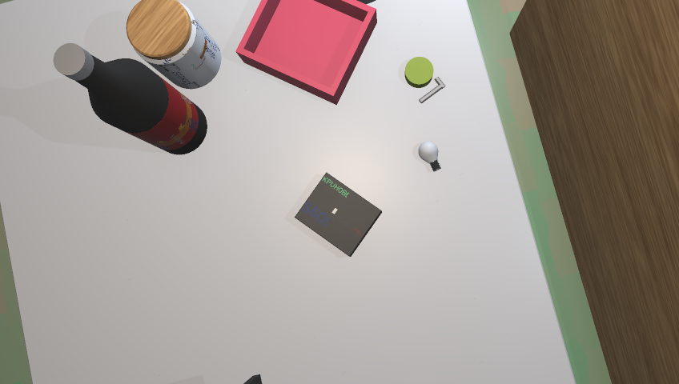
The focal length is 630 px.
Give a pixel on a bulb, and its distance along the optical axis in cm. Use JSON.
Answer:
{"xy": [429, 154], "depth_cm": 81.3}

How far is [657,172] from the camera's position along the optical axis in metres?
1.014

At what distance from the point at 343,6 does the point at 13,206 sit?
1.748 feet

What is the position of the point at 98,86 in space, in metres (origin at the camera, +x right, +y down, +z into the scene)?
(-0.234, -0.102, 0.613)

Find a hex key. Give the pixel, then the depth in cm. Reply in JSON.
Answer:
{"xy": [434, 90], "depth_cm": 84.0}

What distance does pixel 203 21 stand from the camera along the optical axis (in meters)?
0.883

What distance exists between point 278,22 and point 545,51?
774 mm

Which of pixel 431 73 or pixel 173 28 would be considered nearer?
pixel 173 28

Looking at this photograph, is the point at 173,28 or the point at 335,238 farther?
the point at 335,238

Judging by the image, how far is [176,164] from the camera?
865 mm

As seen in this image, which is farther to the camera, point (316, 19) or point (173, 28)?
point (316, 19)

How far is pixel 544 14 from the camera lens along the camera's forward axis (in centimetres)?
135.8

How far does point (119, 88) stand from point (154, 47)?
120mm

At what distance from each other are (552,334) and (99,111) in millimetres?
601

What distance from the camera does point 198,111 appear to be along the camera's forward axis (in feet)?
2.757

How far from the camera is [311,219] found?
31.92 inches

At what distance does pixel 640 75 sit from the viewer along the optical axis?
986 mm

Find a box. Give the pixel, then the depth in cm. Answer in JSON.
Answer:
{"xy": [338, 214], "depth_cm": 80.9}

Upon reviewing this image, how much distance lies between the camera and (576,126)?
134.2 centimetres

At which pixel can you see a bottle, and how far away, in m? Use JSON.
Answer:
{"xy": [135, 100], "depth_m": 0.660}

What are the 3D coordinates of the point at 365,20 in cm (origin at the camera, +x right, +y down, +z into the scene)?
(3.4, -22.1, 81.4)
